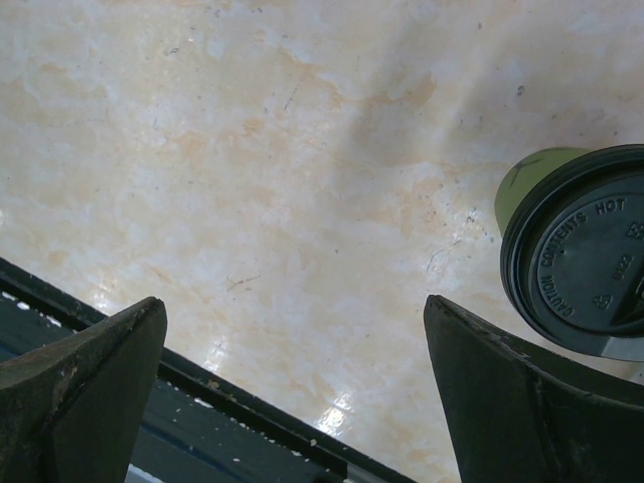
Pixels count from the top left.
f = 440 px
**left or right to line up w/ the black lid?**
Right.

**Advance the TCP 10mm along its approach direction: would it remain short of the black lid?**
yes

